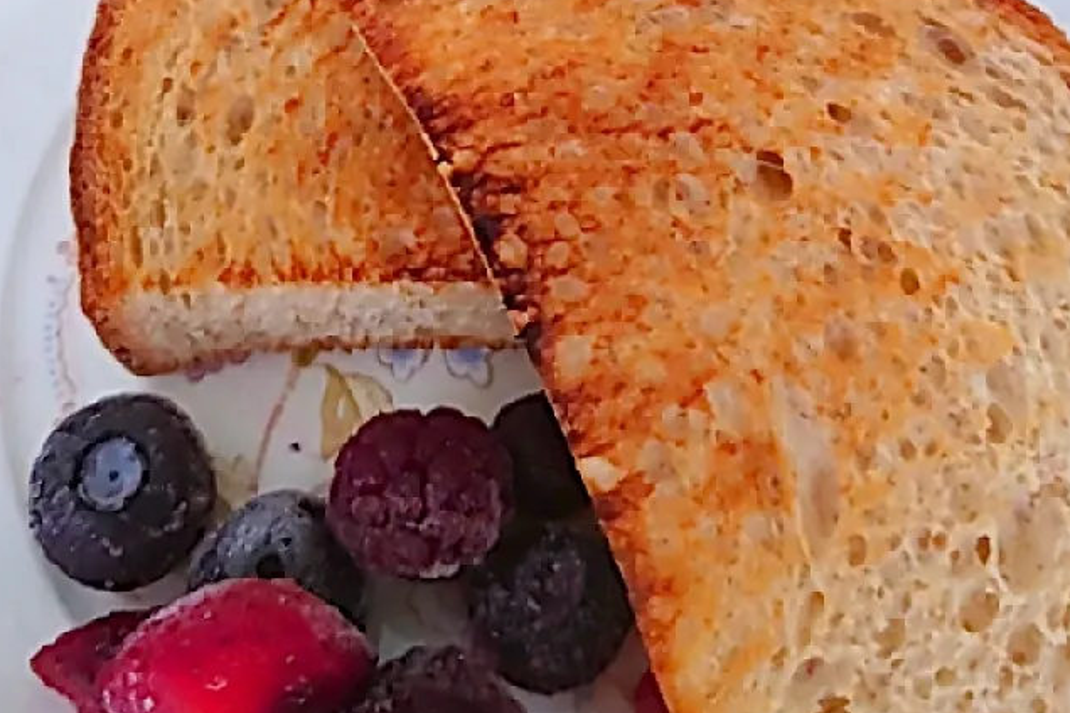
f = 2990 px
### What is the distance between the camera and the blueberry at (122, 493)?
roughly 28.9 centimetres

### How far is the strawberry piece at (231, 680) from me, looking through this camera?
roughly 26.9 centimetres

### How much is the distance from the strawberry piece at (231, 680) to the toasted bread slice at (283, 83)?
roughly 7.3 centimetres

